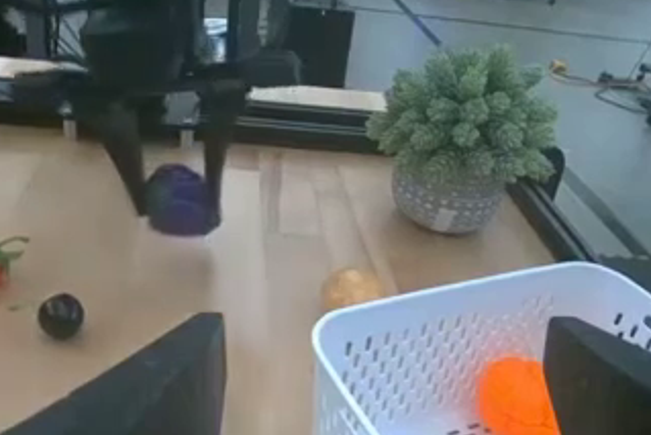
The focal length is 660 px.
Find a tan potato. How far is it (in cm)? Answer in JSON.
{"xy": [356, 286], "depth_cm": 42.5}
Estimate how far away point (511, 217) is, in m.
0.60
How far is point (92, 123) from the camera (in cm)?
42.2
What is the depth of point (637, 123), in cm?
358.8
